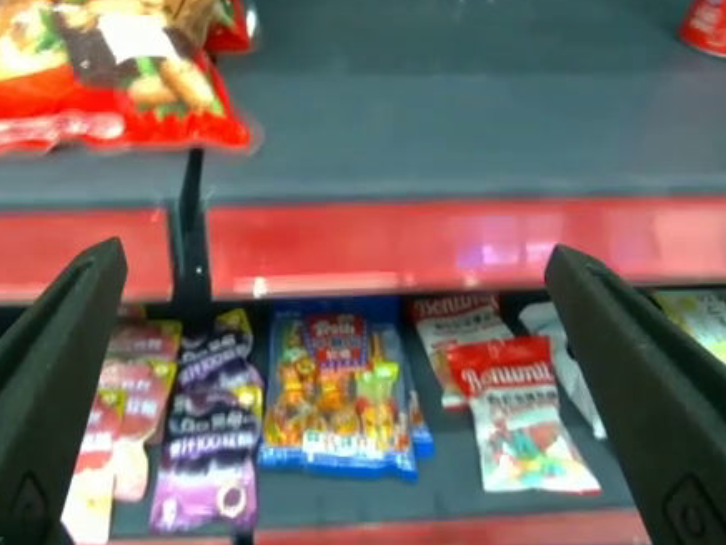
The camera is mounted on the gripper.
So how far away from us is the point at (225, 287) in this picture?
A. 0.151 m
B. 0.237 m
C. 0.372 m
B.
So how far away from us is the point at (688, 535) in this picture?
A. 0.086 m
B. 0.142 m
A.
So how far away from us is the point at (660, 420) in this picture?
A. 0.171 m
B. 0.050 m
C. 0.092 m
C.
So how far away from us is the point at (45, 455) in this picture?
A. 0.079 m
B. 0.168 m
A.
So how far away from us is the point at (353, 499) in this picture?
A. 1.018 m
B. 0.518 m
B.
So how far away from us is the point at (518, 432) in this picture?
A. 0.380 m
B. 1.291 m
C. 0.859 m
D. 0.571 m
D.
